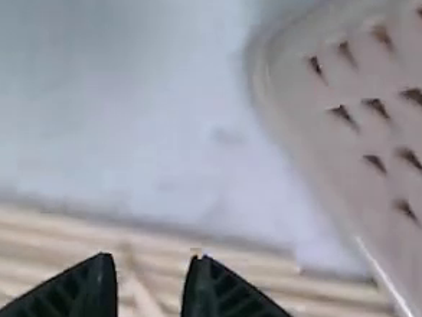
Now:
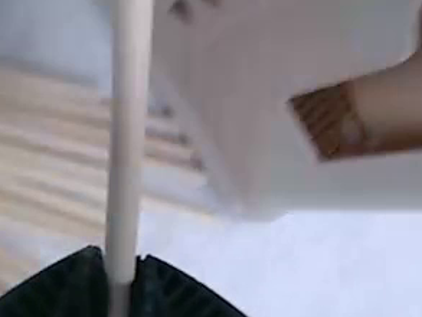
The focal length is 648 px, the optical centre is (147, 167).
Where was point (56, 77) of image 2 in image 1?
[252, 249]
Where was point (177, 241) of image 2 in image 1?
out of view
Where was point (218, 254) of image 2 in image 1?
out of view
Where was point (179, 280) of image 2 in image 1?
on the gripper
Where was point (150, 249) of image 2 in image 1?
out of view
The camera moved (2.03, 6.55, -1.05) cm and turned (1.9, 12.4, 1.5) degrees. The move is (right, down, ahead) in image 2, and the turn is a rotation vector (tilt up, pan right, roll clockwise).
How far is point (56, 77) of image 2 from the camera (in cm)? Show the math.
Same point in image 1: (252, 249)
Lens distortion: small
Corrected for the turn = (252, 249) rotated by (-1.9, -12.4, -1.5) degrees = (113, 269)
Shift in y = 269 − 77 = 192 px
Pixels from centre = 269 − 167 = 102 px
Depth = (focal length × move down − pixels from centre × move ahead) / shift = (648 × 6.55 − 102 × (-1.05)) / 192 = (4244.4 − (-107.1)) / 192 = 4351.5 / 192 = 22.7 cm
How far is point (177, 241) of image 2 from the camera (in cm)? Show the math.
Same point in image 1: out of view, so can't triangulate
Depth by eye ≈ 24.2 cm
